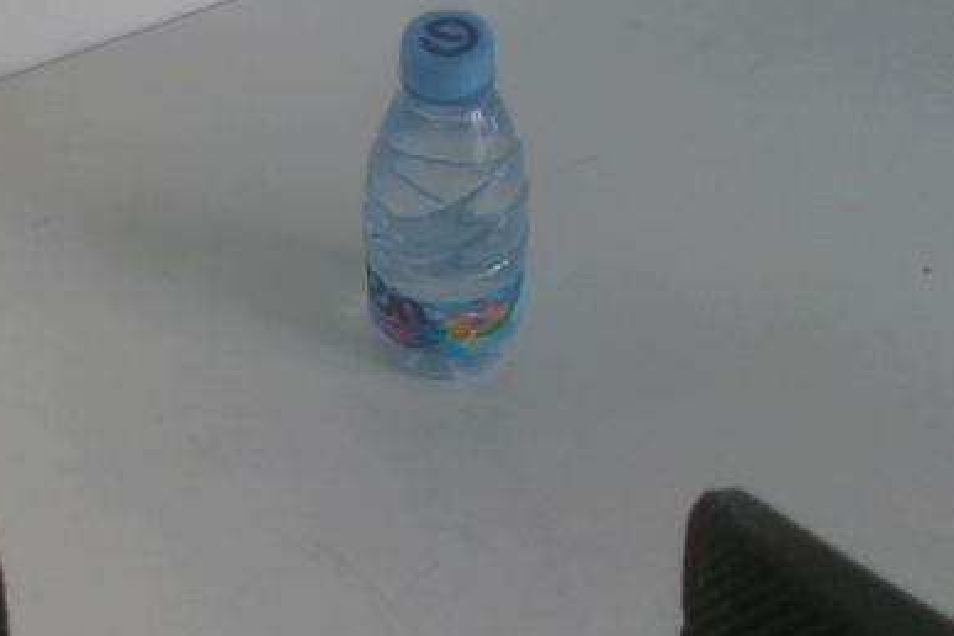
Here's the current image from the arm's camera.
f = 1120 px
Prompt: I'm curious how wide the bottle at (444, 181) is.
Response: 5.8 cm

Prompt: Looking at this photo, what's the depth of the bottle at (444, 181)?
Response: 38.5 cm

